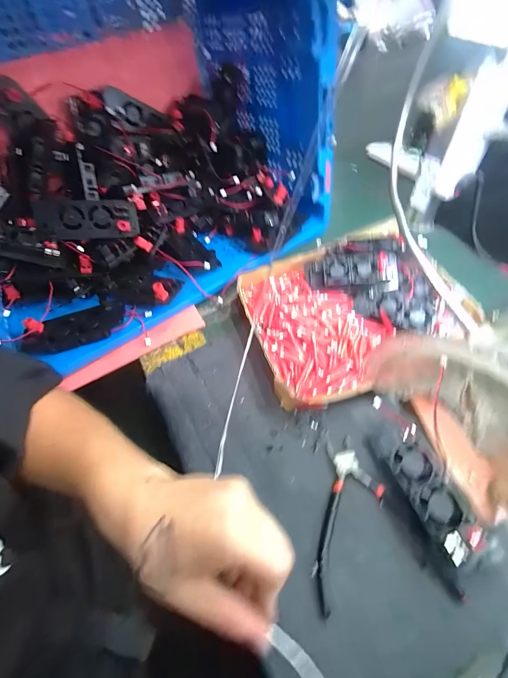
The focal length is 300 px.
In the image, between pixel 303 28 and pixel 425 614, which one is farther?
pixel 303 28

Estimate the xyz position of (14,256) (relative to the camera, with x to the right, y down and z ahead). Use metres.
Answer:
(-0.336, -0.121, 0.446)

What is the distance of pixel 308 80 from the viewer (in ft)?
1.359

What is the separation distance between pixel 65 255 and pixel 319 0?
1.662 feet

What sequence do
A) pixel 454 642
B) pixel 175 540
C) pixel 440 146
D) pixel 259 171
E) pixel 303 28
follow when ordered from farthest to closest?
pixel 259 171 → pixel 440 146 → pixel 303 28 → pixel 454 642 → pixel 175 540

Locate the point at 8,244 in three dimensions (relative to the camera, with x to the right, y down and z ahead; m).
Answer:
(-0.337, -0.134, 0.434)

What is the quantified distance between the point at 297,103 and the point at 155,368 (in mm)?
469

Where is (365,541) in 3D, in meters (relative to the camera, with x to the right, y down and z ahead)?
(0.116, 0.203, 0.322)

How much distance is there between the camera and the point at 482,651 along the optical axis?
0.890ft

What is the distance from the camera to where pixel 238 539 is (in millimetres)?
207

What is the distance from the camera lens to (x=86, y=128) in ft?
1.598

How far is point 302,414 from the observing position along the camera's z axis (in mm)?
396

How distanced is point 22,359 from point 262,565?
11.54 inches

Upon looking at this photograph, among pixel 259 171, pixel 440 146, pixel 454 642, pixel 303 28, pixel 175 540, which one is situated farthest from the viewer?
pixel 259 171

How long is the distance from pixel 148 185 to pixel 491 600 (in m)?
0.656

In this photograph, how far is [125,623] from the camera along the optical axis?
35.4cm

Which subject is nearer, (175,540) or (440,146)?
(175,540)

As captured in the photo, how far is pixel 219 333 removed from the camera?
1.573ft

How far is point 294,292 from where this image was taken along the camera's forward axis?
478mm

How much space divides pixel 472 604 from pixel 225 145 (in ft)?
2.229

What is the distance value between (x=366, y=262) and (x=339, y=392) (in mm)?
205

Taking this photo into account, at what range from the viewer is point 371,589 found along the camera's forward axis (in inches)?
11.89

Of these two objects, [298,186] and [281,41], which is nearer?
[281,41]
